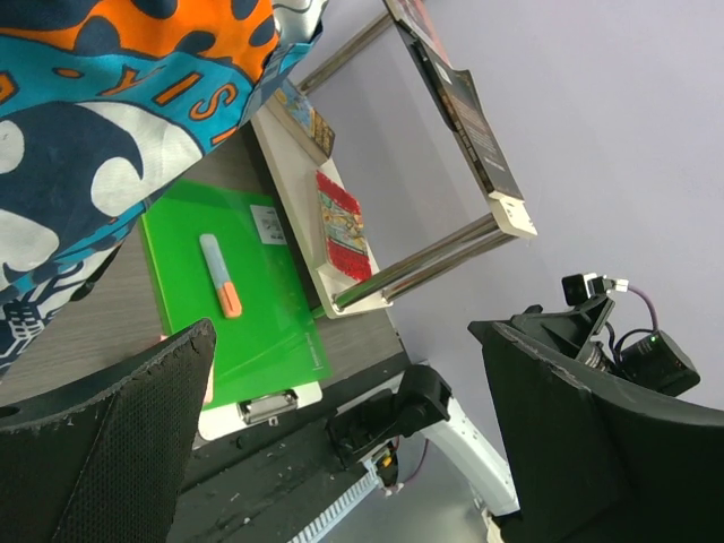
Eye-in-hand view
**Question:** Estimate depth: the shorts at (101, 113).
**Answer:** 0.147 m

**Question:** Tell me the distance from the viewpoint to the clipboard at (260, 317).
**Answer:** 0.617 m

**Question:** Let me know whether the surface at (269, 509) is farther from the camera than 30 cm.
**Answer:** yes

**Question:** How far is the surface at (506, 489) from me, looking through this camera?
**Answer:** 0.644 m

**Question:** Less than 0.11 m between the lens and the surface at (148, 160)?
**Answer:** no

